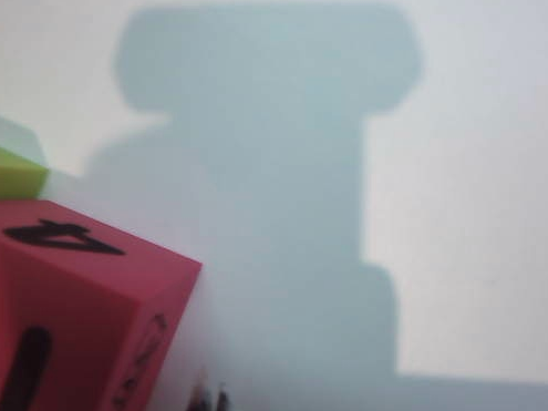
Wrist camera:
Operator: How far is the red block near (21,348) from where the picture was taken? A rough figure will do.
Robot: I'd estimate 9 centimeters.
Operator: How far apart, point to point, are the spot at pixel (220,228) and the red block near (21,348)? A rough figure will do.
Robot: About 6 centimeters.
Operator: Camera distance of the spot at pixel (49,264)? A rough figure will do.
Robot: 9 centimeters.
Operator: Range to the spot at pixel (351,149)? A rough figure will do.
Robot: The camera is 14 centimeters from the spot at pixel (351,149).
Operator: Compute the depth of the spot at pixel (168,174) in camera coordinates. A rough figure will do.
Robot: Roughly 14 centimeters.
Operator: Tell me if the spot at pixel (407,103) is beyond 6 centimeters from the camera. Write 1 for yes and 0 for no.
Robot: 1
